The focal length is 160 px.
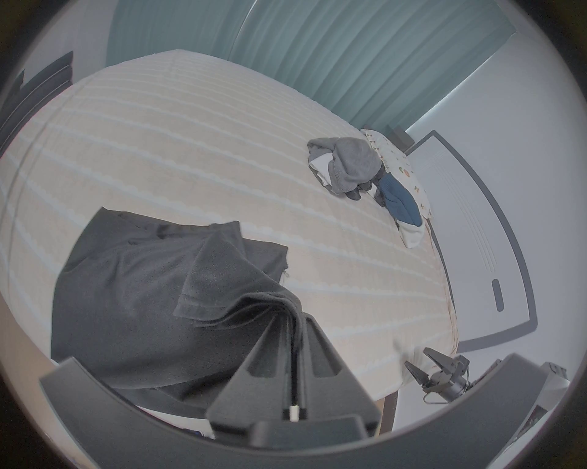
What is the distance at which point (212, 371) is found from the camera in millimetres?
121

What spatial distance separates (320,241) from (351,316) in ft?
0.508

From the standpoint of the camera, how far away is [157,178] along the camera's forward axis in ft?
0.643

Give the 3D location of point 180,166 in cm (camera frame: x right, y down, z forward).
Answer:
(-19.3, -11.9, 22.5)

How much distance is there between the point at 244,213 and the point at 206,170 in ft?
0.361

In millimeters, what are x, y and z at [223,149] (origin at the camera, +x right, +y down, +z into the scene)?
(-142, -178, 288)

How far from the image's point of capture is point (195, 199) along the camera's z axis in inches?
8.55

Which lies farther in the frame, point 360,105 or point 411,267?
point 360,105

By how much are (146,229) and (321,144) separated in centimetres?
47.4

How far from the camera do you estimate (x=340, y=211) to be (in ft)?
1.256

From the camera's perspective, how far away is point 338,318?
0.819 ft

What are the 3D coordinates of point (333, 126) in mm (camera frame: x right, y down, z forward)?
(214, -570, 719)

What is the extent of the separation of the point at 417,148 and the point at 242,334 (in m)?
1.601

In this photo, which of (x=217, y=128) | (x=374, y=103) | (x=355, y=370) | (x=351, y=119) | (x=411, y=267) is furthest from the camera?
(x=351, y=119)

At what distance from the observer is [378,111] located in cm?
112.5

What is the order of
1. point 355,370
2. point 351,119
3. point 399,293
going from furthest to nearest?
point 351,119
point 399,293
point 355,370

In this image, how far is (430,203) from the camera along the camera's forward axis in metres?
0.827

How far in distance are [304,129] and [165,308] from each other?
628 millimetres

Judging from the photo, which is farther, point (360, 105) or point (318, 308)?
point (360, 105)

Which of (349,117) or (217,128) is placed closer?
(217,128)

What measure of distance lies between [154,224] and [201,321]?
133 mm

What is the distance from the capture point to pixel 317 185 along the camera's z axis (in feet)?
1.260

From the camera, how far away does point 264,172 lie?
314mm
